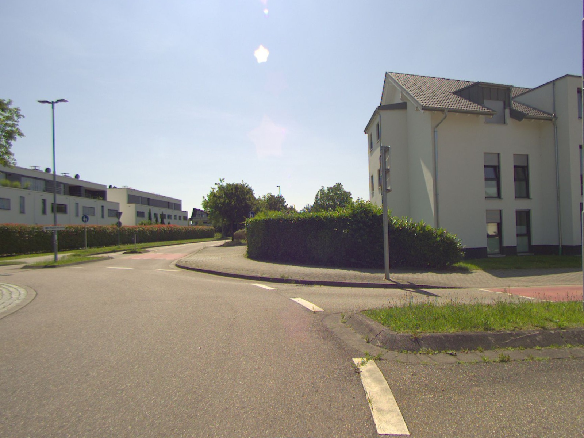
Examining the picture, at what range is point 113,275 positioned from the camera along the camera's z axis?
12188 mm

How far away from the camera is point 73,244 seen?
117 ft

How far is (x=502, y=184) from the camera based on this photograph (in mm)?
18426

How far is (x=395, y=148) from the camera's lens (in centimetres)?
2135

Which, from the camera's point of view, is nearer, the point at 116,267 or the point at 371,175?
the point at 116,267

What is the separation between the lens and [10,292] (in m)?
8.51

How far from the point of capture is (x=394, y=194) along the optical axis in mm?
21308

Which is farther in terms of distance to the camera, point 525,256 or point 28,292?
point 525,256

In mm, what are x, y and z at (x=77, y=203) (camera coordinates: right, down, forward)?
(-28439, -2008, 47935)

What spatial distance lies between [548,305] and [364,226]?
7685 mm

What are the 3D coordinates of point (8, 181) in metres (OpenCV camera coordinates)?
(-29.70, -3.73, 37.92)

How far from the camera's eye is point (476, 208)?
1790 cm

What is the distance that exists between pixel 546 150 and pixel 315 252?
1373cm

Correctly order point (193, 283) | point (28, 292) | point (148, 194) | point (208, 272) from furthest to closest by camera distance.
point (148, 194) > point (208, 272) > point (193, 283) > point (28, 292)

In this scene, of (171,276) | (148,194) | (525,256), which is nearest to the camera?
(171,276)

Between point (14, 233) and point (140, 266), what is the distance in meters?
20.6

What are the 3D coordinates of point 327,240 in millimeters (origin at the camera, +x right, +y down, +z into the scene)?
(1415, 847, 14414)

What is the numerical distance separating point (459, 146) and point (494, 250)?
18.0ft

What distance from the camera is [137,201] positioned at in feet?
219

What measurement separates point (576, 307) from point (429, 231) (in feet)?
26.0

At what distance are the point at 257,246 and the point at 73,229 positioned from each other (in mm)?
27066

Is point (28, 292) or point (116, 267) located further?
point (116, 267)

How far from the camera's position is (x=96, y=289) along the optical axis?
9.06 m
